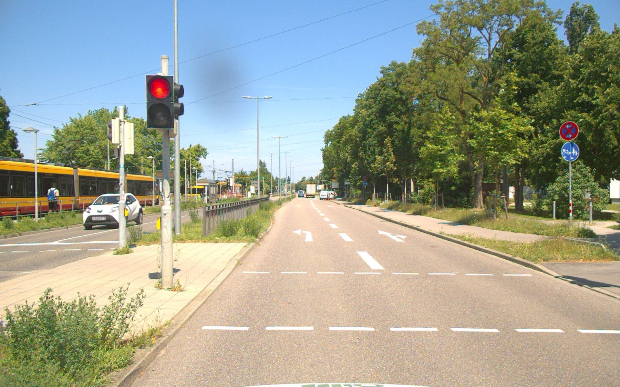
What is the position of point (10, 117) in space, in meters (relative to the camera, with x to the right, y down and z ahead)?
(-44.16, -10.02, 75.60)

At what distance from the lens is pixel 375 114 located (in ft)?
198

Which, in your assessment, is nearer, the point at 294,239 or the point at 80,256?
the point at 80,256

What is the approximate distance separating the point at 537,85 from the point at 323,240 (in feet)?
86.9

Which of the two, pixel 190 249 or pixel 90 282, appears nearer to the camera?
pixel 90 282

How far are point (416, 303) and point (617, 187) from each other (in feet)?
161

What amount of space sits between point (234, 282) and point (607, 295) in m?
5.82

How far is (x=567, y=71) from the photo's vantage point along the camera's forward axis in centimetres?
3100

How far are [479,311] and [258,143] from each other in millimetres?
36041

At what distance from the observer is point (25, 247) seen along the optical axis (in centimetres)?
1560

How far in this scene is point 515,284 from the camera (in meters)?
8.86

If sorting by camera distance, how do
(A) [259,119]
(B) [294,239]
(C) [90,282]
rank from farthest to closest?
(A) [259,119], (B) [294,239], (C) [90,282]

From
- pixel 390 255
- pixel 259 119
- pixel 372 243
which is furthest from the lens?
pixel 259 119

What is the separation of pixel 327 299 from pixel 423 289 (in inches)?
68.6

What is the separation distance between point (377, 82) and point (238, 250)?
5322 cm

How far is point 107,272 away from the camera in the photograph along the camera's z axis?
919cm

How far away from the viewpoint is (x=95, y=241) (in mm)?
16895

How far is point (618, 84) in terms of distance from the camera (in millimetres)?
28748

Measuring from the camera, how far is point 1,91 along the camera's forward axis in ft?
240

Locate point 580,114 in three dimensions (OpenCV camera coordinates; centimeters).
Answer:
(1460, -395, 2870)

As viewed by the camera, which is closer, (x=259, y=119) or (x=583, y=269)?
(x=583, y=269)

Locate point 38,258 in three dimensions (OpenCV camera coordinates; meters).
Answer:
(-6.75, 1.58, 12.73)

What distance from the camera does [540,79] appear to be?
36806mm
